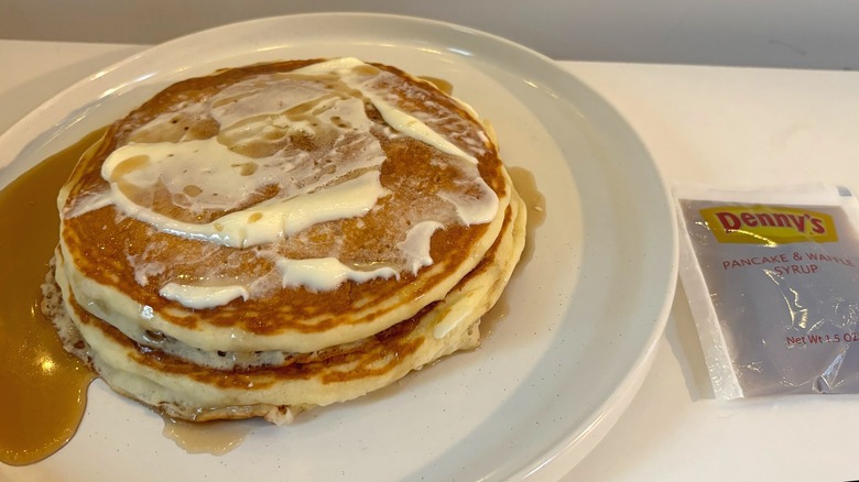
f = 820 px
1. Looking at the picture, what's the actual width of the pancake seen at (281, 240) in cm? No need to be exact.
14 cm
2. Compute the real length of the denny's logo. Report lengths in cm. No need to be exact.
5 cm
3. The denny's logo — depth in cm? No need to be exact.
29 cm
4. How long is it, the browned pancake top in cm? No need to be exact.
13 cm
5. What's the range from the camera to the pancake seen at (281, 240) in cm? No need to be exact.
24 cm
